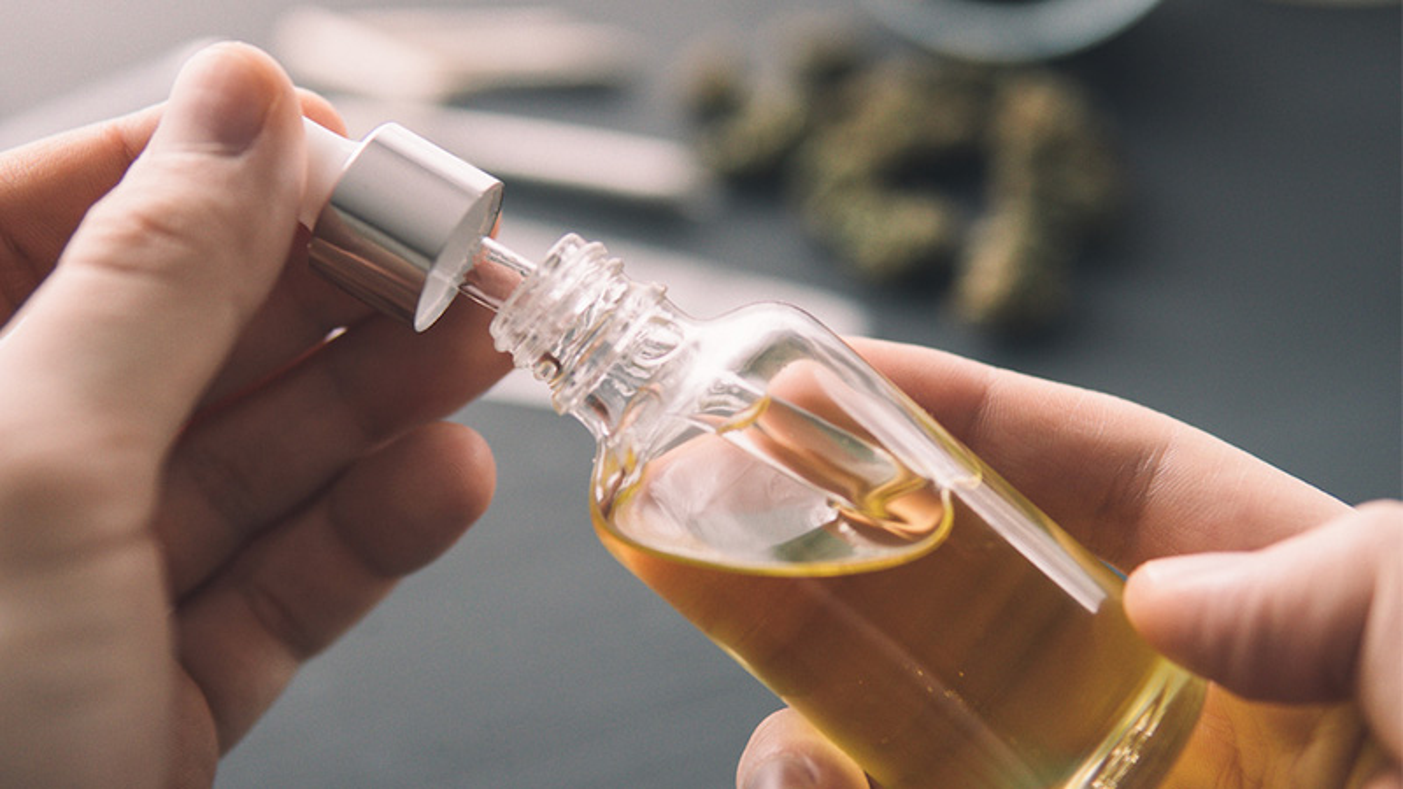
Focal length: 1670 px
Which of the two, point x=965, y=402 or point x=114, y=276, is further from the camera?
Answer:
point x=965, y=402
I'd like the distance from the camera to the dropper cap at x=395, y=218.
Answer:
roughly 16.1 centimeters
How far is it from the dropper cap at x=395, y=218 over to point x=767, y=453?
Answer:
roughly 4.3 centimeters
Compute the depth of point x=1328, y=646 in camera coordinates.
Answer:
roughly 15.8 centimeters
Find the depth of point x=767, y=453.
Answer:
roughly 16.6 centimeters
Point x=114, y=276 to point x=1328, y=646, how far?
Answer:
roughly 11.6 centimeters
